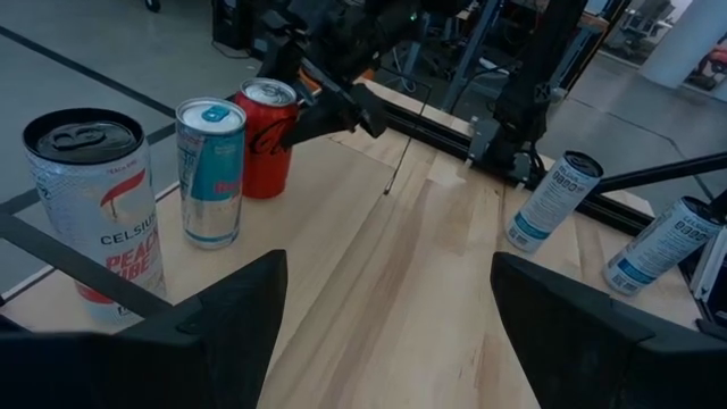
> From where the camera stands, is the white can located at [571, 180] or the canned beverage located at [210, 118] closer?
the canned beverage
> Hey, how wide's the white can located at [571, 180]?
5.5 cm
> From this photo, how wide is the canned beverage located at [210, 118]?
4.8 cm
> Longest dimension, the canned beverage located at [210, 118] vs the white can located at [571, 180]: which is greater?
the white can
